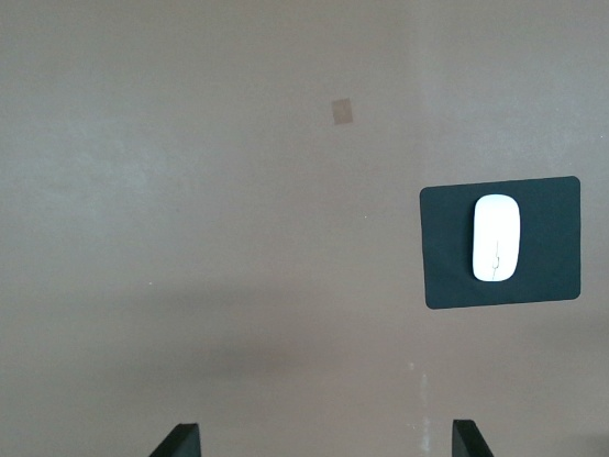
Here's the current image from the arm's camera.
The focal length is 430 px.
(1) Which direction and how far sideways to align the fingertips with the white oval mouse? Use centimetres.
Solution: right by 18.9 centimeters
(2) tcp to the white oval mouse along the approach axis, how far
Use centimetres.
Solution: ~38.8 centimeters
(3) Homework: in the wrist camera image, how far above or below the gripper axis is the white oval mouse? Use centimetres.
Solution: up by 6.8 centimeters
